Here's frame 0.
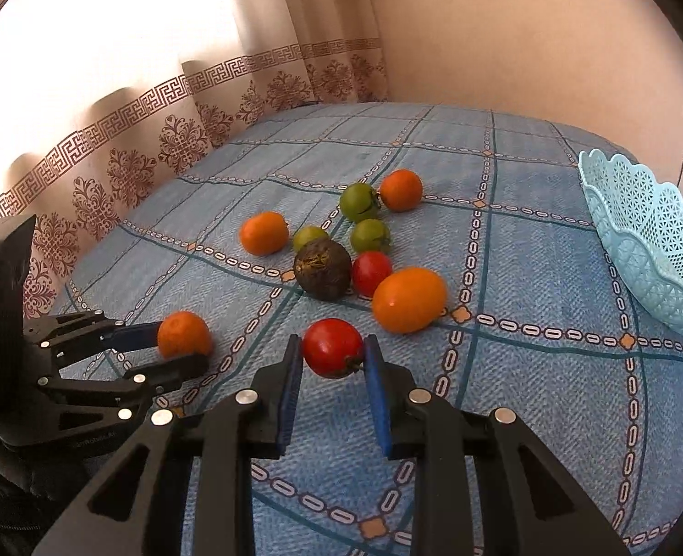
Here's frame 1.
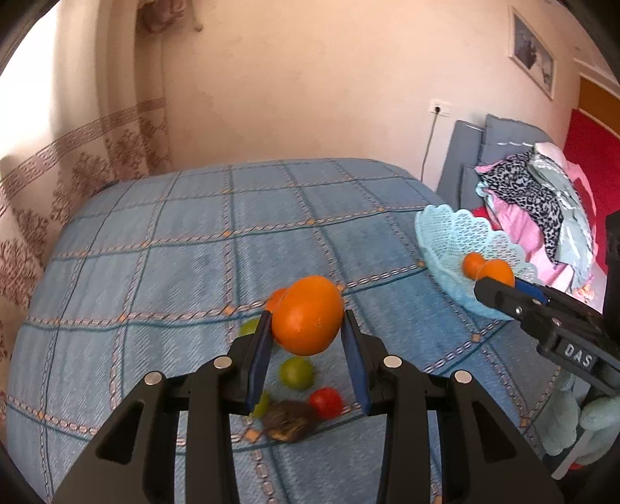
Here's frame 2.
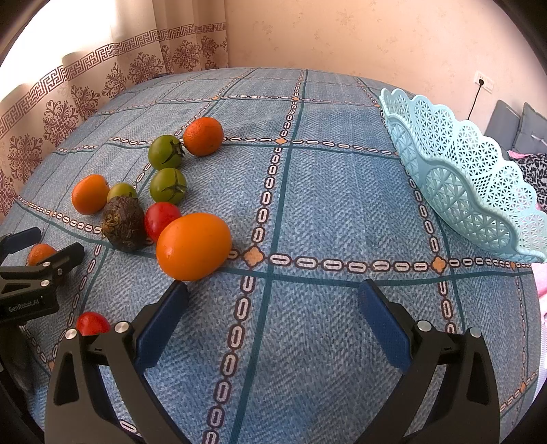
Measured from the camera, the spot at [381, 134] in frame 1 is 1.185 m away.
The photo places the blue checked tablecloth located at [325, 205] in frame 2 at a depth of 0.147 m.
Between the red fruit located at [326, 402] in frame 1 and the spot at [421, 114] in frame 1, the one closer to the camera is the red fruit located at [326, 402] in frame 1.
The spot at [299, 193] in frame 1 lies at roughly 0.423 m from the camera.
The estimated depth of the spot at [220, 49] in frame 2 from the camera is 0.822 m.
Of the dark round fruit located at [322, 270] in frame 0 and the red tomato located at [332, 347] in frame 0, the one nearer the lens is the red tomato.
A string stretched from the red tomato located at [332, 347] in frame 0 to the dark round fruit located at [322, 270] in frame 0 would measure 0.071 m.
